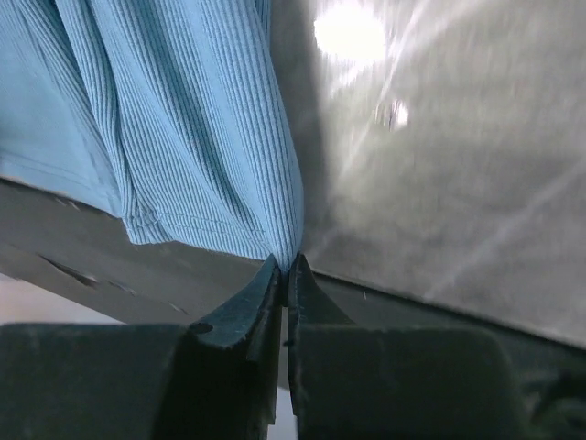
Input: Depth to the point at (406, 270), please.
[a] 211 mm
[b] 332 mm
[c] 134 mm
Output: c
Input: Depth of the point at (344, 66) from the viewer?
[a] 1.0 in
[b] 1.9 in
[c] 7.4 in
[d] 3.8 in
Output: d
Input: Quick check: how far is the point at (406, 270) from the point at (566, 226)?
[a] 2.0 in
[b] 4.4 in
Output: a
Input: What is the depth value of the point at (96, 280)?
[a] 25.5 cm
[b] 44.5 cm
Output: a
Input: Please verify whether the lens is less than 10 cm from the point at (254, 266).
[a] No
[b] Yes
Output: a
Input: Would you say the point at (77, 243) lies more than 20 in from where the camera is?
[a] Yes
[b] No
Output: b
